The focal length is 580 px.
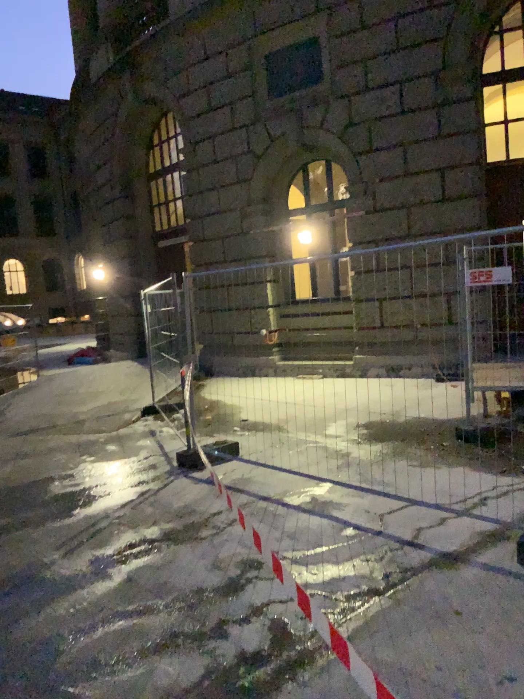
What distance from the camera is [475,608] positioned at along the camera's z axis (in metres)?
2.93

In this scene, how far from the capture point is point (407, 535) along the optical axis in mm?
3863

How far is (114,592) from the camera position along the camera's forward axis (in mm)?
3355

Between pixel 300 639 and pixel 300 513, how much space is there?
61.7 inches

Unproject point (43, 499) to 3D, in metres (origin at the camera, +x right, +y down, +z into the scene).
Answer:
(-1.86, 1.35, 4.97)

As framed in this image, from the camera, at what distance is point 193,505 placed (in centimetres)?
466

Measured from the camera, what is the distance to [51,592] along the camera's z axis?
3391mm

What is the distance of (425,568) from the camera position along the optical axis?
3.40 metres

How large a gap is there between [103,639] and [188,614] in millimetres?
440

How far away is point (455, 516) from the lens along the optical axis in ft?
13.6

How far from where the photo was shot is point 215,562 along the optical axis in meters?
3.66

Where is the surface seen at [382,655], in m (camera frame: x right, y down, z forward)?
(0.54, 1.39, 2.57)

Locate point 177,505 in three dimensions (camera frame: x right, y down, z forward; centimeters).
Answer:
(-67, 132, 468)

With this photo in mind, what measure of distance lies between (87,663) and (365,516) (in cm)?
220

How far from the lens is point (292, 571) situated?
346 cm
